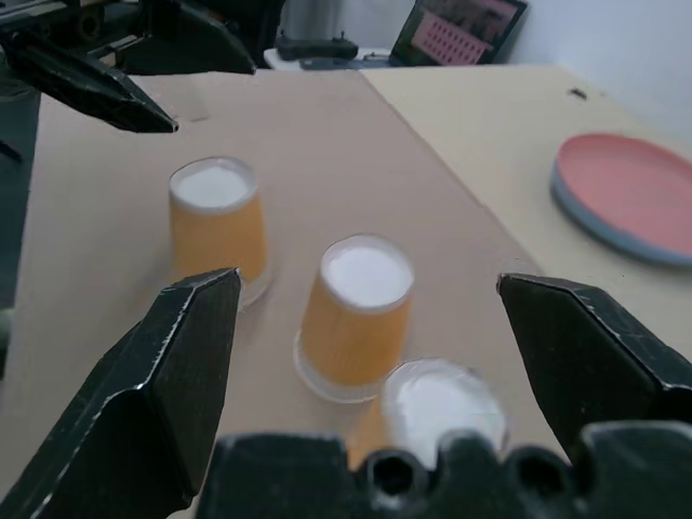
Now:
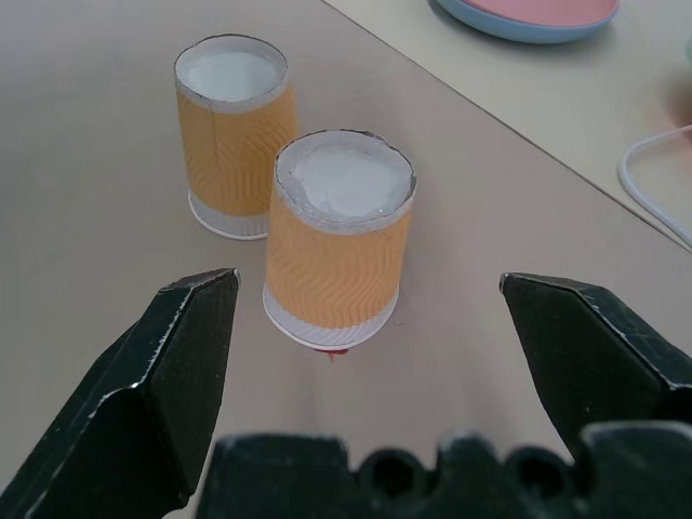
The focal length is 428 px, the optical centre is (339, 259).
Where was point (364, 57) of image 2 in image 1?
[481, 231]
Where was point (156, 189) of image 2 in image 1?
[270, 324]
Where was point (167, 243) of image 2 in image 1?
[266, 381]
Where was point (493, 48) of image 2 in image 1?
[611, 246]
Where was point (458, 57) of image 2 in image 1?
[574, 249]
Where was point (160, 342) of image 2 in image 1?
on the gripper
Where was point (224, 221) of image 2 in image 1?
[321, 375]
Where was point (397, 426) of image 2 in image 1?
out of view
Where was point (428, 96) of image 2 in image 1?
hidden
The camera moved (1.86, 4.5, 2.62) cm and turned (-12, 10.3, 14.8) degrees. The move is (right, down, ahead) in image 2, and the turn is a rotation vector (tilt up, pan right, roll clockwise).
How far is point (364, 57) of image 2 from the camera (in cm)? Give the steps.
Same point in image 1: (481, 231)
Lens distortion: small
Without the rotation = (481, 231) rotated by (12, -10.3, -14.8) degrees = (381, 116)
Disparity in y = 116 - 57 = 59 px
Pixels from centre = 116 - 259 = -143 px
Depth = (focal length * move down - pixels from centre * move ahead) / disparity = (428 * 4.5 - (-143) * 2.62) / 59 = (1926 - (-374.66)) / 59 = 2300.66 / 59 = 39.0 cm
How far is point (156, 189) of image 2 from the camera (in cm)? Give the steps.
Same point in image 1: (270, 324)
Lens distortion: small
Without the rotation = (270, 324) rotated by (12, -10.3, -14.8) degrees = (198, 262)
Disparity in y = 262 - 189 = 73 px
Pixels from centre = 262 - 259 = 3 px
Depth = (focal length * move down - pixels from centre * move ahead) / disparity = (428 * 4.5 - 3 * 2.62) / 73 = (1926 - 7.86) / 73 = 1918.14 / 73 = 26.3 cm
